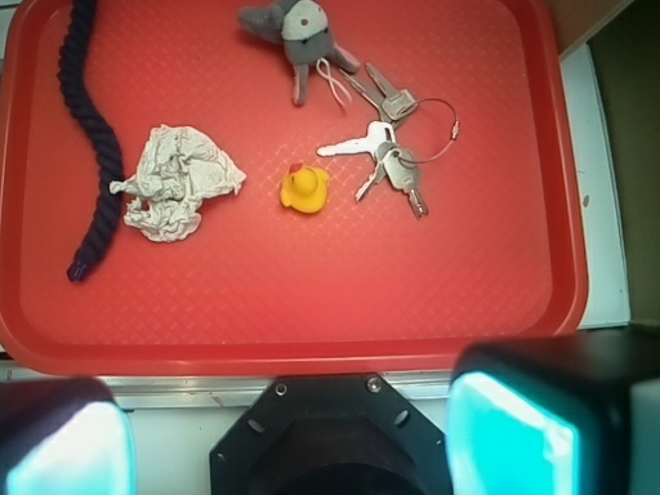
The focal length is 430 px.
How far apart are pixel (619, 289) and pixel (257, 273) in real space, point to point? 25.9 centimetres
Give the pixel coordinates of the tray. (289, 331)
